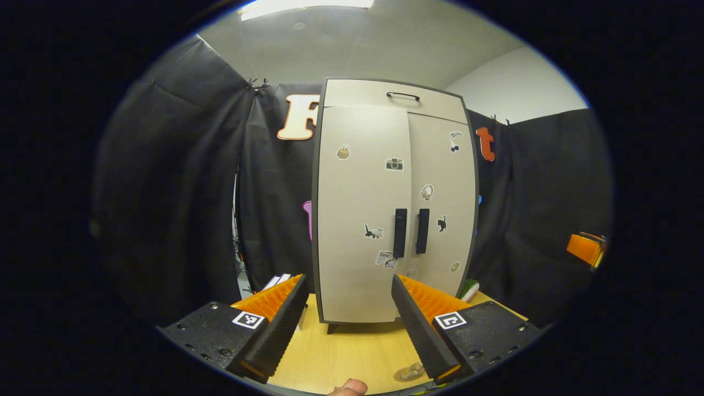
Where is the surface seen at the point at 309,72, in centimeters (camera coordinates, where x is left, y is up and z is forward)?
(56.3, 195.7, 169.8)

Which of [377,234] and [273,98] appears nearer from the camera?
[377,234]

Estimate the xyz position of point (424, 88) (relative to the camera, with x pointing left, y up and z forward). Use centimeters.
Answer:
(-26.4, 45.9, 47.0)

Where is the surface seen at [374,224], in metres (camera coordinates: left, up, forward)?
(-0.058, -0.066, 0.437)

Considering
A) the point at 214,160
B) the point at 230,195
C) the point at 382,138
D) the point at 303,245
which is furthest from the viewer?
the point at 303,245

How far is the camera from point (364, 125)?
440 mm

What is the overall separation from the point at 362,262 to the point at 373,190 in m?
0.22

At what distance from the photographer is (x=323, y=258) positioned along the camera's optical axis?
0.45 m

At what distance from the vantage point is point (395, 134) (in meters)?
0.44

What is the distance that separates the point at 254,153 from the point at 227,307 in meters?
0.87

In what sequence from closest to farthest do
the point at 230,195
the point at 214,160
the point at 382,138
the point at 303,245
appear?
the point at 382,138, the point at 214,160, the point at 230,195, the point at 303,245

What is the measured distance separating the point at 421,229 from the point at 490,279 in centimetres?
108.6

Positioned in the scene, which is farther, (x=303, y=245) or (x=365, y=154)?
(x=303, y=245)

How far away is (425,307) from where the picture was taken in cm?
8.7

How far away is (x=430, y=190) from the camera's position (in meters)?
0.45

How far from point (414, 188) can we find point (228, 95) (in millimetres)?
919

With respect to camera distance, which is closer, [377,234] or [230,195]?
[377,234]

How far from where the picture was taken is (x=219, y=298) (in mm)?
538

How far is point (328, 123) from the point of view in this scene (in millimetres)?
445

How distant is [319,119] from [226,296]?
3.189 feet

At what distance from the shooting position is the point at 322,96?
0.46 meters

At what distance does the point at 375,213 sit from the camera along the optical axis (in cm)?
43.7

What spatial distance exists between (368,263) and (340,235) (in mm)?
114
